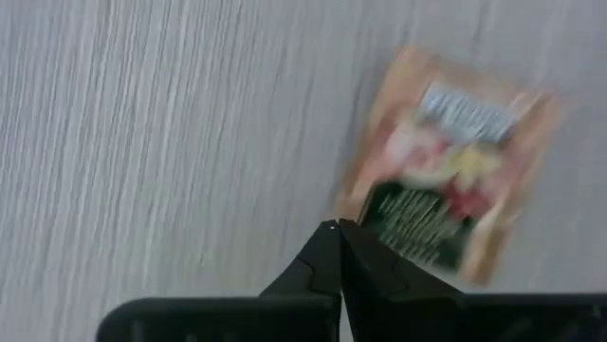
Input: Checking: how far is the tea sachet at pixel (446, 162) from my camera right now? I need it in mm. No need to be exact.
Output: About 115 millimeters.
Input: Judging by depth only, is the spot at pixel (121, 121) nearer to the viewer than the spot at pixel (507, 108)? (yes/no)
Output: No.
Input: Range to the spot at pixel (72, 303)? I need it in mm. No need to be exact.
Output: About 140 millimeters.
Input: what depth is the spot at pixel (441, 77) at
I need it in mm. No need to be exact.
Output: About 116 millimeters.
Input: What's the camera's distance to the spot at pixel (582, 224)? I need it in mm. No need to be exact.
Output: About 115 millimeters.
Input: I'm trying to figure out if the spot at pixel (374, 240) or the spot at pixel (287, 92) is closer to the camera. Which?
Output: The spot at pixel (374, 240).
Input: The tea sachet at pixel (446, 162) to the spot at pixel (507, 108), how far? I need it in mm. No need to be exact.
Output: About 30 millimeters.
